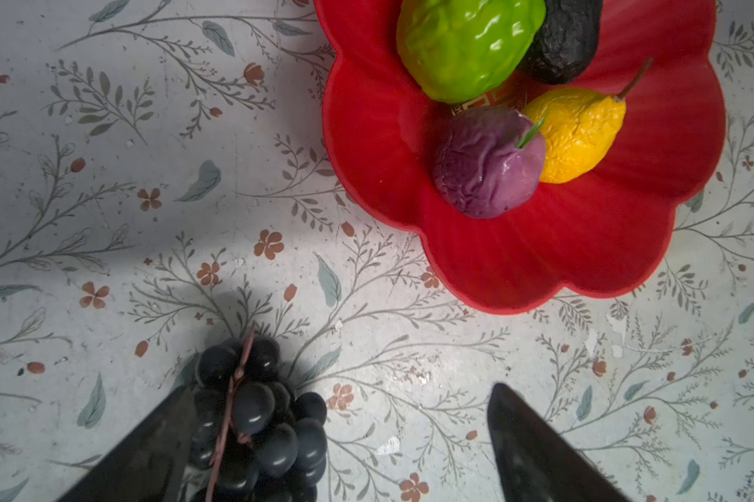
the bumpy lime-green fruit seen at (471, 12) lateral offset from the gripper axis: right 62 millimeters
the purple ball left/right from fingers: right 75 millimeters
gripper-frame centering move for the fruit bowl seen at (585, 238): right 155 millimeters / down 21 millimeters
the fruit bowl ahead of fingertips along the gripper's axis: 117 millimeters
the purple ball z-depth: 170 millimeters
